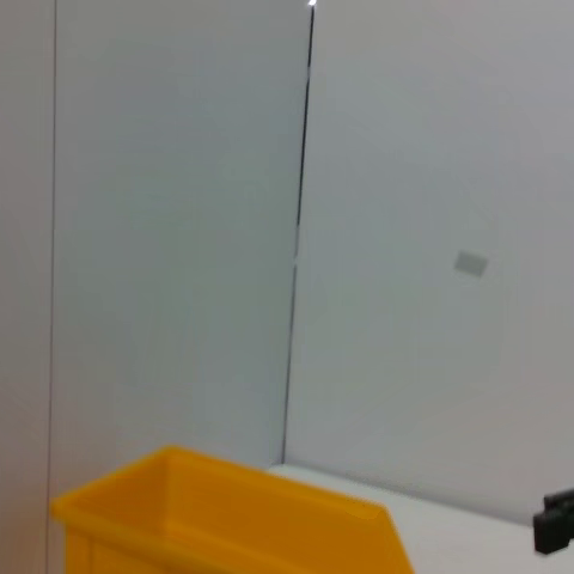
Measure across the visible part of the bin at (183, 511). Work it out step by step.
Real span ≈ 22.6 cm
Edges: (52, 510), (385, 510)
Apparent span = 385 − 52 = 333 px
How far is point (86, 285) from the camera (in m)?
0.585
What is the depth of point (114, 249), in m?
0.607
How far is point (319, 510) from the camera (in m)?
0.523
